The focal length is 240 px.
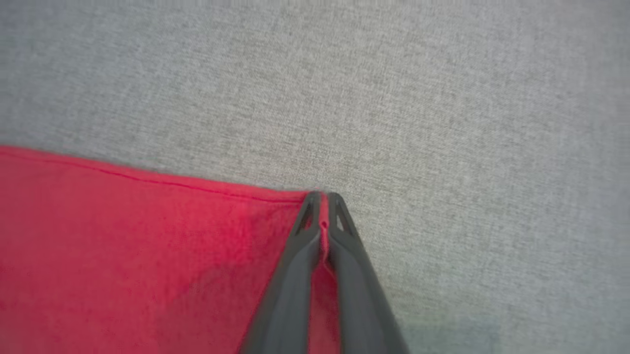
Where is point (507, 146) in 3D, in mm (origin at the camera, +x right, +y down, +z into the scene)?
(96, -15, 117)

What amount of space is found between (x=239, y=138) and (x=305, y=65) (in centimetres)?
4.8

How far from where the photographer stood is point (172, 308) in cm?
9.6

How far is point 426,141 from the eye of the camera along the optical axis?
0.114 meters

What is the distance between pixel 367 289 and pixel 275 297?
0.023m

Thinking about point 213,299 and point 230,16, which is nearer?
point 213,299

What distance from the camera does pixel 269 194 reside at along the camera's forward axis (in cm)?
10.5

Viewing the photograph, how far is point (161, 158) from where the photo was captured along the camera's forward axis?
106 mm

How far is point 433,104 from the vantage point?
117mm

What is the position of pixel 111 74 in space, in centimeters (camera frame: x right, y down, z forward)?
(-9.5, -4.9, 11.1)

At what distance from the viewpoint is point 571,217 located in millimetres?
114

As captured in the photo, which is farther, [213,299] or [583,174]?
[583,174]

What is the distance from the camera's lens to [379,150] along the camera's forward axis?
0.112 metres

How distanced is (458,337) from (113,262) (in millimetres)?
150

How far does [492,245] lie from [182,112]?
15.5cm

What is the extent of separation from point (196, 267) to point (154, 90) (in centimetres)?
8.3

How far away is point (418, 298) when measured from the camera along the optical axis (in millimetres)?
105

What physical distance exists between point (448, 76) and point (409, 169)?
0.054 metres

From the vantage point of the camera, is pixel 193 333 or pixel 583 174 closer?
pixel 193 333

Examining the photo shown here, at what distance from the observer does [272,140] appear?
0.110 meters

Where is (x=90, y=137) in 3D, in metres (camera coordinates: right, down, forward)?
(-0.101, -0.018, 0.106)
